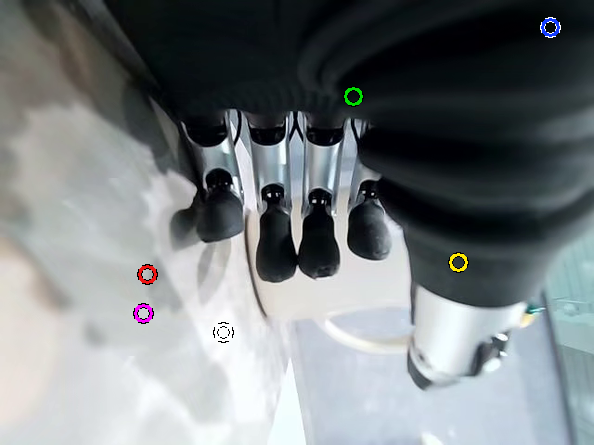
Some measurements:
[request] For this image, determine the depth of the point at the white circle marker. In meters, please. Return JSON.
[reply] {"estimate_m": 0.136}
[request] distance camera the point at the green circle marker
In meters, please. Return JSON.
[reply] {"estimate_m": 0.063}
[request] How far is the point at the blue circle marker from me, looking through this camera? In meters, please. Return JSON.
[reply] {"estimate_m": 0.039}
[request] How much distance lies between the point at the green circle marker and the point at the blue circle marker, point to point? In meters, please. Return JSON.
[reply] {"estimate_m": 0.033}
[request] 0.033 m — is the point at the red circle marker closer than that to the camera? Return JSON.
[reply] {"estimate": false}
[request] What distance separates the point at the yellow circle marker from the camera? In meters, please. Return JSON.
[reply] {"estimate_m": 0.070}
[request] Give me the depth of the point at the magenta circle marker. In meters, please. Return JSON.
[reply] {"estimate_m": 0.074}
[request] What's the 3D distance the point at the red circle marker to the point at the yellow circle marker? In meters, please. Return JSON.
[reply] {"estimate_m": 0.079}
